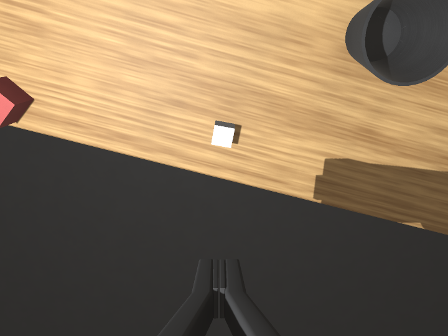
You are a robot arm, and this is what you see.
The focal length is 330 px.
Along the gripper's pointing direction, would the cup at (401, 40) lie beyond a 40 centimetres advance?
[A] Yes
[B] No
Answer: B
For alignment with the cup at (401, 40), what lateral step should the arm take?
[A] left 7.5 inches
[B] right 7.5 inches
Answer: B
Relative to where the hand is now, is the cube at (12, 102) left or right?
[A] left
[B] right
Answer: A
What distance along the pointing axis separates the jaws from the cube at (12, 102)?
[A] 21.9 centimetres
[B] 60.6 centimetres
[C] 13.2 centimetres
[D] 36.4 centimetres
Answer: A
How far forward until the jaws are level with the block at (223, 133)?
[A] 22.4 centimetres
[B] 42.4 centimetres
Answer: A
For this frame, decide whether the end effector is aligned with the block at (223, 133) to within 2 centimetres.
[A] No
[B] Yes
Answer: B
